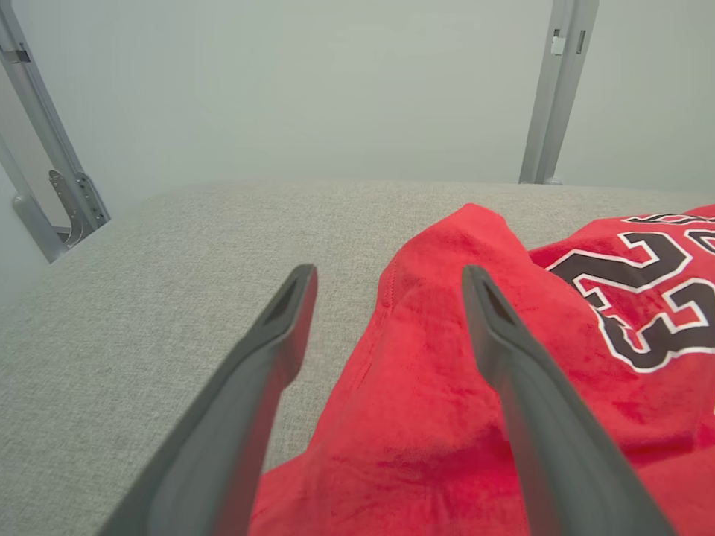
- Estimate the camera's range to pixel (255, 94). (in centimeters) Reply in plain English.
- Roughly 67.6cm from the viewpoint.
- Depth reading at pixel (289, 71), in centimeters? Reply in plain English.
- Roughly 64.2cm from the viewpoint.
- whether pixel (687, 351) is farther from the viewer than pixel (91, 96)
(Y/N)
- N
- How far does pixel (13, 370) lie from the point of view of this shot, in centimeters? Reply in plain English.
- That's 23.3cm.
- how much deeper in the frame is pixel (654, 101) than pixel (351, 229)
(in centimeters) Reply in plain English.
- Pixel (654, 101) is farther by 25.3cm.
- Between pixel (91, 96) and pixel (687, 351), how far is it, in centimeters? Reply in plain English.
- Around 97.1cm, point to point.
